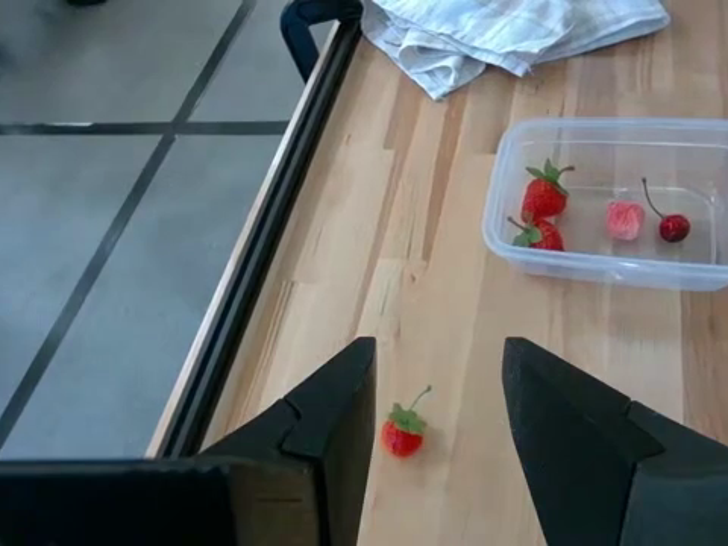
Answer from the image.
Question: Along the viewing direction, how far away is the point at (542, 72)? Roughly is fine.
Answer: About 45cm.

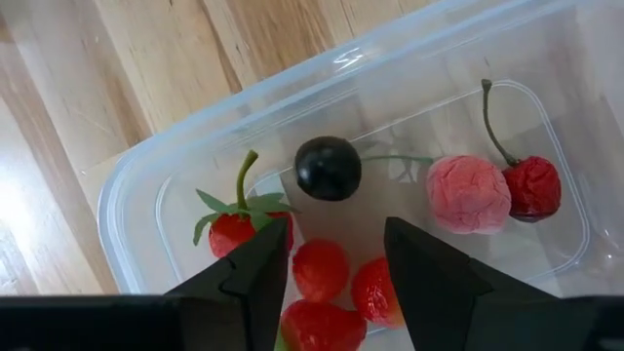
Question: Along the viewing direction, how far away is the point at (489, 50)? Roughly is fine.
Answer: About 13cm.

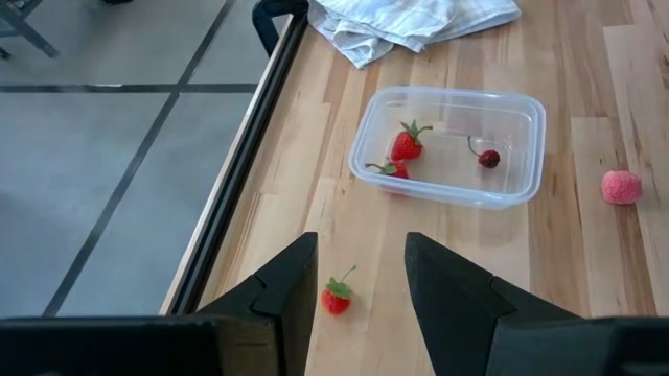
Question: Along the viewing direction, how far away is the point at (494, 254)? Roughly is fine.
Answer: About 31cm.

